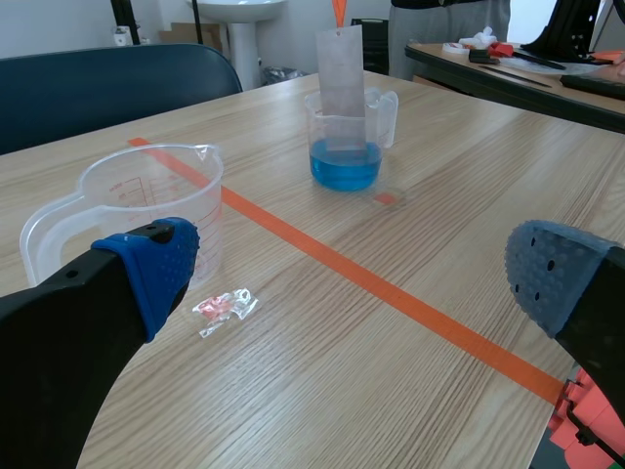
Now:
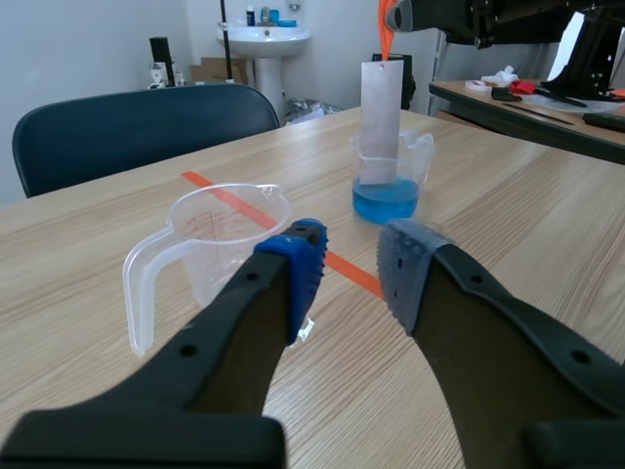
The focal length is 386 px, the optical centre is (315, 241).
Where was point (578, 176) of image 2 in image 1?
[553, 139]
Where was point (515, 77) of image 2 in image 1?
[493, 39]
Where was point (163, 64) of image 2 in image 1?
[127, 29]
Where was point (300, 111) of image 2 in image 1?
[276, 80]
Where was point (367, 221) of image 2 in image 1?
[326, 187]
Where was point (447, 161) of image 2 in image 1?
[418, 125]
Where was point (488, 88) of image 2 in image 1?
[466, 50]
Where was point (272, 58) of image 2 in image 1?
[246, 23]
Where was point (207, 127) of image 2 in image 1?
[163, 91]
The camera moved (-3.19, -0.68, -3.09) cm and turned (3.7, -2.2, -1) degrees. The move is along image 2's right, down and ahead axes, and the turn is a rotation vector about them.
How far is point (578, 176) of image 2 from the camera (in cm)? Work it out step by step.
Match in image 1: (553, 139)
Lens distortion: small
Corrected for the turn = (553, 139) rotated by (-3.7, 2.2, 1) degrees = (572, 167)
Disparity in y = 167 − 176 = -9 px, too small to triangulate
Estimated depth ≈ 58.0 cm
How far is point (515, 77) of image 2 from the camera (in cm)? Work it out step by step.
Match in image 1: (493, 39)
Lens distortion: small
Corrected for the turn = (493, 39) rotated by (-3.7, 2.2, 1) degrees = (509, 70)
Disparity in y = 70 − 77 = -7 px, too small to triangulate
Estimated depth ≈ 100.5 cm
